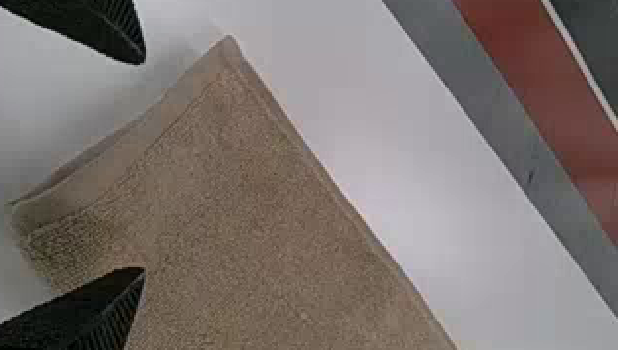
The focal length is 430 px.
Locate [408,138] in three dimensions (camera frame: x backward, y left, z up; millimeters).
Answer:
(-359, -84, 31)

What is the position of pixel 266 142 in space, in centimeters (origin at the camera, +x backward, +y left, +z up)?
(-27.4, 2.7, 2.1)

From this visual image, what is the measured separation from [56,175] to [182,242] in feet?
0.231

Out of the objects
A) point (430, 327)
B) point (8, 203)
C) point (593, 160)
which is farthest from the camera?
point (593, 160)

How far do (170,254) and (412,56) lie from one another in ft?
0.889

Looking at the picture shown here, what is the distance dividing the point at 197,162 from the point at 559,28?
9.829 feet

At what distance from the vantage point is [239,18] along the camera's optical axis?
0.917ft

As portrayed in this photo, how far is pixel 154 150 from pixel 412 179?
0.210m

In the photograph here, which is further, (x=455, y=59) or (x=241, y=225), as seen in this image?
(x=455, y=59)

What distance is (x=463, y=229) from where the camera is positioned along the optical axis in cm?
38.3

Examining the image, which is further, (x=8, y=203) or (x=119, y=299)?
(x=8, y=203)

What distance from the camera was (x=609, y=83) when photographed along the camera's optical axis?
290.4cm

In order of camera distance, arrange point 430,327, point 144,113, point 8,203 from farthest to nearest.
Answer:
point 430,327, point 144,113, point 8,203

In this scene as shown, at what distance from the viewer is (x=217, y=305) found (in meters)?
0.241

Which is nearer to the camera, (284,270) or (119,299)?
(119,299)

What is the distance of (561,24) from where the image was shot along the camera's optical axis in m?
2.611

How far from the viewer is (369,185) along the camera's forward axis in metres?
0.324

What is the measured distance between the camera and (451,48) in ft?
6.221

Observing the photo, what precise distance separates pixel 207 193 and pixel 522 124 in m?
2.230

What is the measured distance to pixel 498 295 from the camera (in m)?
0.398

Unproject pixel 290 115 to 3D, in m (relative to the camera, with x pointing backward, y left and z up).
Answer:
(-0.292, 0.013, 0.041)

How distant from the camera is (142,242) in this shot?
0.730 feet

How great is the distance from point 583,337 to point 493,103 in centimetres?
171.9
